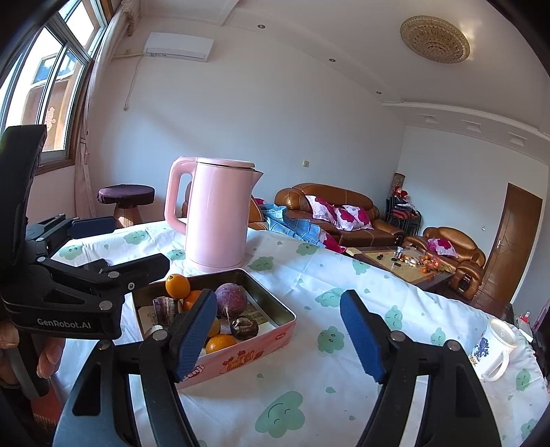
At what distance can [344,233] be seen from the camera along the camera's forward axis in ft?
7.995

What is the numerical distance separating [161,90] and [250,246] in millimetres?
2357

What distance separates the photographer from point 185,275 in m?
0.383

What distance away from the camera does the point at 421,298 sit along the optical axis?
1.230 ft

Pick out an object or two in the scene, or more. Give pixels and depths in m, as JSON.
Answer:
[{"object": "low coffee table", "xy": [414, 276], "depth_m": 1.434}, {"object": "tin", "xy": [241, 356], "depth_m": 0.216}]

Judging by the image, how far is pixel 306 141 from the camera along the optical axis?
2802 mm

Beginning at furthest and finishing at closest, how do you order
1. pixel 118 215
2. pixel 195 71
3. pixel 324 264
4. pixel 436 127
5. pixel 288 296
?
1. pixel 436 127
2. pixel 195 71
3. pixel 118 215
4. pixel 324 264
5. pixel 288 296

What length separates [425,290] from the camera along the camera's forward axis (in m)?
1.329

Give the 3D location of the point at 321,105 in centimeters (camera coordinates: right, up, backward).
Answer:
(65.5, 196.8, -268.2)

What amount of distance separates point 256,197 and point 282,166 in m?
0.566

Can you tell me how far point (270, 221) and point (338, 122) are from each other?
2.505m

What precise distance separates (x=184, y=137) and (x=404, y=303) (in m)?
2.480

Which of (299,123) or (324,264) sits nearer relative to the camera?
(324,264)

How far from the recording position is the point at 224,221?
1.303 feet

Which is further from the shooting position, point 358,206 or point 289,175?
point 358,206

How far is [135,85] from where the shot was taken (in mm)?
1474

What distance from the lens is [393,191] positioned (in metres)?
3.892

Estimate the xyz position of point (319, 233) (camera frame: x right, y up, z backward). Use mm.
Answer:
(338, 26, -1666)
